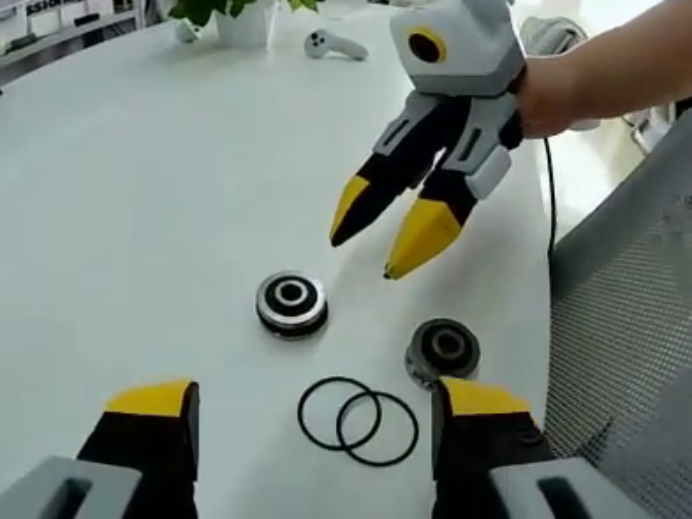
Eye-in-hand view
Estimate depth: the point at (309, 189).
~332 mm
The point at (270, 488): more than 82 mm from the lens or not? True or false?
true
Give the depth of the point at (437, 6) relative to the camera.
~177 mm
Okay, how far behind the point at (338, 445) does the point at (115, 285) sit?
~58 mm
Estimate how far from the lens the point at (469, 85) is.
~206 mm
